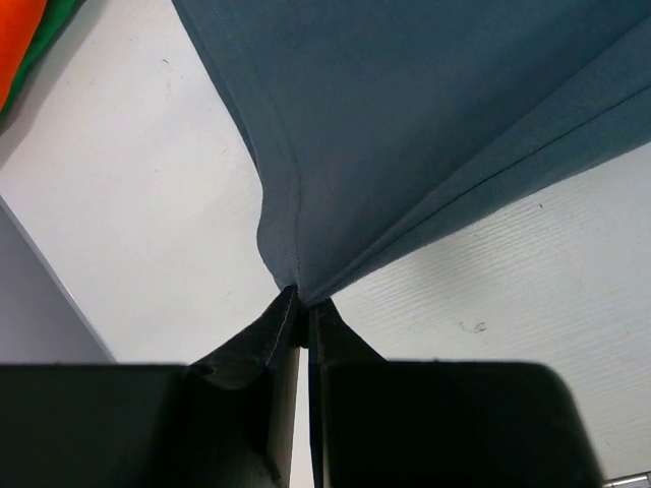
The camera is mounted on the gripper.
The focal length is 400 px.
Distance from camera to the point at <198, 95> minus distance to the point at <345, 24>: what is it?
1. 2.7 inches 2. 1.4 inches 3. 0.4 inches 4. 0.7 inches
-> 2. 1.4 inches
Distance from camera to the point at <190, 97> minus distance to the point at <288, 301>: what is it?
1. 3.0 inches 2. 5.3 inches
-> 2. 5.3 inches
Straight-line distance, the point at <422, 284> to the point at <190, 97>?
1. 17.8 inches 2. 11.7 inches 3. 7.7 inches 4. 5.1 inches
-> 3. 7.7 inches
